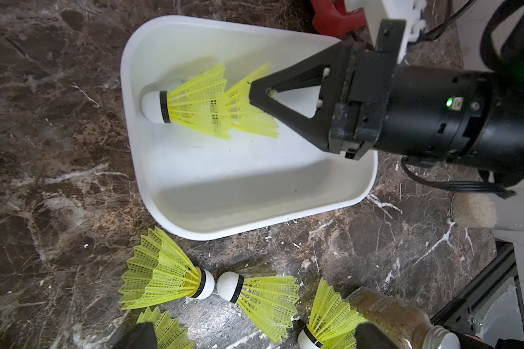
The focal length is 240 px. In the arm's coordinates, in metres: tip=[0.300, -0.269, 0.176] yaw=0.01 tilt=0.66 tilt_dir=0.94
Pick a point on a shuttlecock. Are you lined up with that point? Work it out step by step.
Shuttlecock: at (162, 277)
Going straight down, the gripper lands at: (191, 265)
Error right in the picture ≈ -0.025 m
Error up in the picture ≈ -0.003 m
Picture right, in the arm's axes = (cos(yaw), sin(yaw)) = (cos(0.01), sin(0.01)) = (1.000, 0.010)
Picture up, in the arm's axes = (-sin(yaw), cos(yaw)) = (-0.010, 1.000)
Move = error right · picture right + error up · picture up = -0.025 · (1.000, 0.010) + (-0.003) · (-0.010, 1.000) = (-0.025, -0.003) m
Goal = tip + move = (0.300, -0.269) + (-0.025, -0.003) = (0.275, -0.272) m
Distance to move = √((-0.025)² + (-0.003)²) = 0.025 m
Lined up (within 0.02 m)? 0.025 ≥ 0.02, so no
